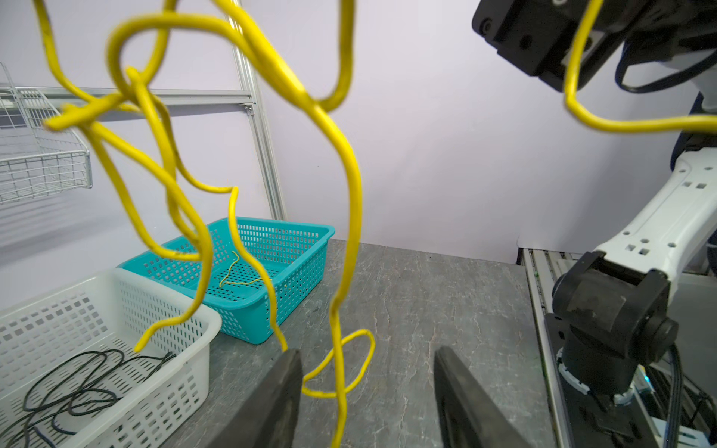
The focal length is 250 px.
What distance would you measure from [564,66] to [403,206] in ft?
1.798

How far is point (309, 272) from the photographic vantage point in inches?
19.02

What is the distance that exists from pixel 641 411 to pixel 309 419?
14.21 inches

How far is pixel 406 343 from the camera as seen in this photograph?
383 millimetres

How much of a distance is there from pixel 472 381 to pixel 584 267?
11.08 inches

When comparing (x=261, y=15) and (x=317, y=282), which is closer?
(x=317, y=282)

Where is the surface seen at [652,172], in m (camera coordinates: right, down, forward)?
(0.534, -0.082, 0.465)

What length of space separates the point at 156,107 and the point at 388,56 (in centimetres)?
59.6

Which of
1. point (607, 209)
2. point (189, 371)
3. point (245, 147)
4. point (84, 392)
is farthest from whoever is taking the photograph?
point (245, 147)

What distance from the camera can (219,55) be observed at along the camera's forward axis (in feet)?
2.177

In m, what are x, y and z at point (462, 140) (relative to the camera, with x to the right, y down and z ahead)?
(0.222, -0.166, 0.564)

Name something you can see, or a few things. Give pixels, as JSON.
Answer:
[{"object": "knotted yellow cable", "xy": [356, 186]}]

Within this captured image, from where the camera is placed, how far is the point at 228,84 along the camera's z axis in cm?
69.3

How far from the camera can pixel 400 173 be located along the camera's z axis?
648 millimetres

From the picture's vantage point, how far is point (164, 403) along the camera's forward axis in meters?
0.265

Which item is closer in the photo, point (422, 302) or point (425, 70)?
point (422, 302)

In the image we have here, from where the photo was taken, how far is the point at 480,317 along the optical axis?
0.416m

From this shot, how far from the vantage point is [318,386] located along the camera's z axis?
1.099 ft
